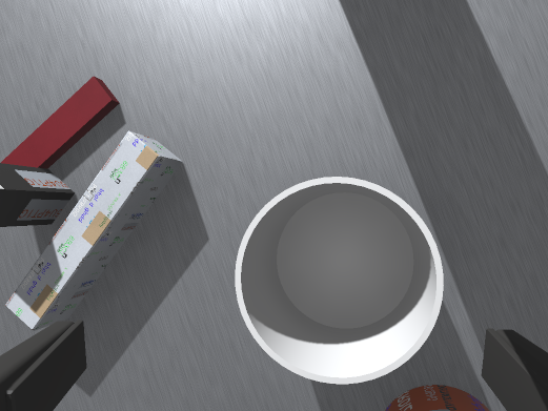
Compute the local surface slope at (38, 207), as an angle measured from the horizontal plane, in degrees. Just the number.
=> 90
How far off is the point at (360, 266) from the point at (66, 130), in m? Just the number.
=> 0.19
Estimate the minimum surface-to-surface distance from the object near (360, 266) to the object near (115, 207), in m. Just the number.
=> 0.07
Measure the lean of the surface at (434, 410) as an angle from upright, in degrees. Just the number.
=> 0
